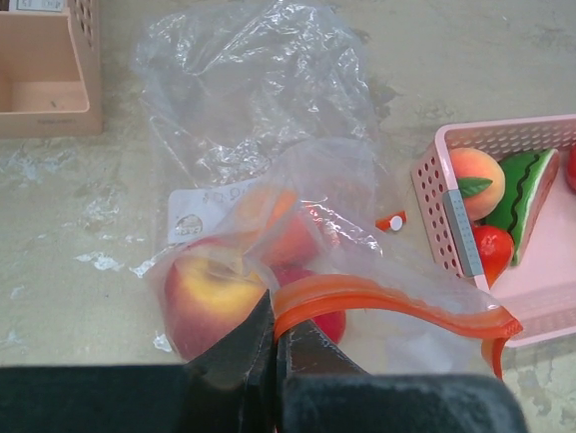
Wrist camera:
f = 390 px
From the camera, how far is the point at (x=28, y=207)? -> 366 mm
how far the point at (x=335, y=379) from the point at (x=237, y=172) -> 370 mm
ok so the point at (x=237, y=172) and the point at (x=386, y=44), which one is further away from the camera in this shot -> The point at (x=386, y=44)
how far the point at (x=386, y=44) from the point at (x=575, y=105) -> 278 mm
Which is farther away in this picture, the point at (x=459, y=245) or the point at (x=429, y=199)? -> The point at (x=429, y=199)
What distance is there between the point at (x=429, y=199) and the point at (x=459, y=245)? -> 71 mm
